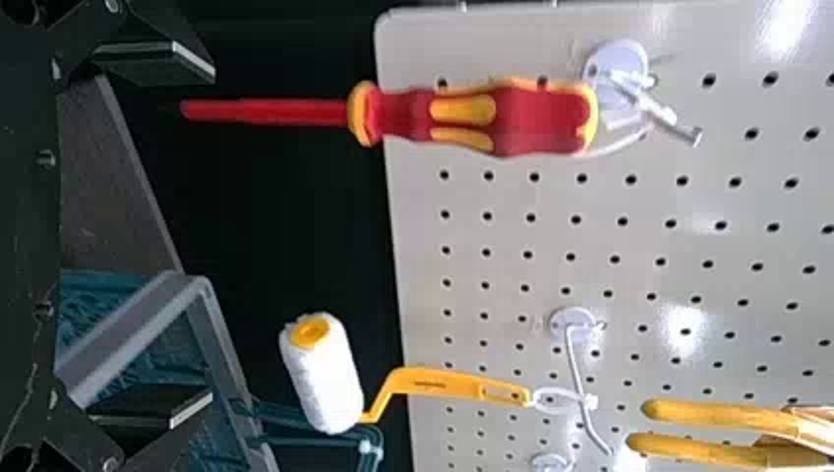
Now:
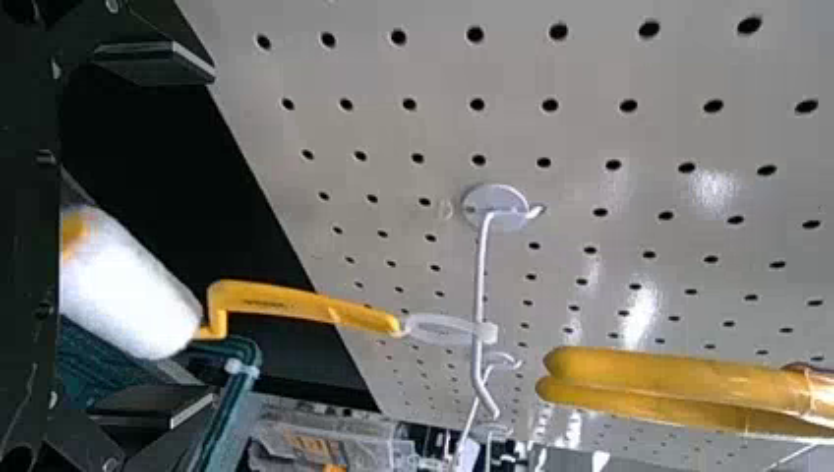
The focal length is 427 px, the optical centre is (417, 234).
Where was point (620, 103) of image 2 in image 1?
[656, 259]
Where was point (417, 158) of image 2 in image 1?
[525, 288]
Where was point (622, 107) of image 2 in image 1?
[657, 262]
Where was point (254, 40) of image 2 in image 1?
[440, 213]
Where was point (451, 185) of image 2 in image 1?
[544, 307]
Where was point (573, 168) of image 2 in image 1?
[626, 297]
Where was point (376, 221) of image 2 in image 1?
[482, 333]
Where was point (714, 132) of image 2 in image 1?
[710, 279]
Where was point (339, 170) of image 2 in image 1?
[466, 294]
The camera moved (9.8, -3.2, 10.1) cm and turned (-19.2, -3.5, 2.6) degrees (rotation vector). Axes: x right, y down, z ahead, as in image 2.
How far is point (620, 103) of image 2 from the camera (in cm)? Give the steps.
In image 1: (656, 259)
Lens distortion: small
Corrected for the turn = (656, 259) rotated by (19.2, 3.5, -2.6) degrees = (701, 98)
Shift in x = 701 - 620 = 81 px
Pixels from centre = 701 - 417 = 284 px
Depth = (focal length * move right - pixels from centre * move ahead) / shift = (427 * 9.8 - 284 * 10.1) / 81 = (4184.6 - 2868.4) / 81 = 1316.2 / 81 = 16.2 cm
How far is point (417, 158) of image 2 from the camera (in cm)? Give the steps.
In image 1: (525, 288)
Lens distortion: small
Corrected for the turn = (525, 288) rotated by (19.2, 3.5, -2.6) degrees = (555, 137)
Shift in x = 555 - 417 = 138 px
Pixels from centre = 555 - 417 = 138 px
Depth = (focal length * move right - pixels from centre * move ahead) / shift = (427 * 9.8 - 138 * 10.1) / 138 = (4184.6 - 1393.8) / 138 = 2790.8 / 138 = 20.2 cm
